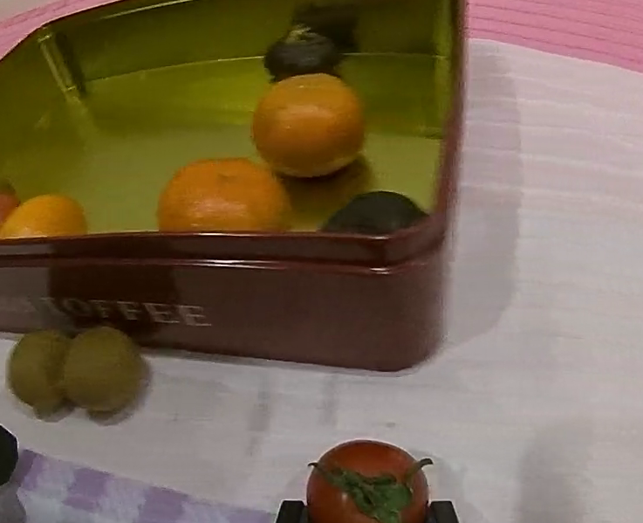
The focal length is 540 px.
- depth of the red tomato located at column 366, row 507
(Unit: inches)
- 3.9 in
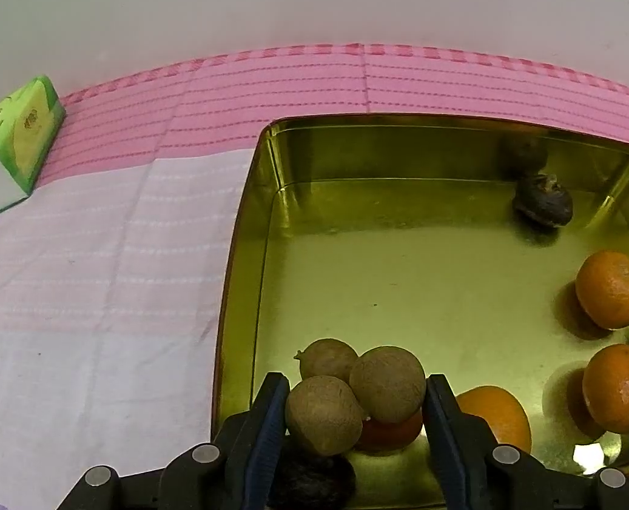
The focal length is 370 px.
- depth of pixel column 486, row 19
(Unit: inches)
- 11.1 in
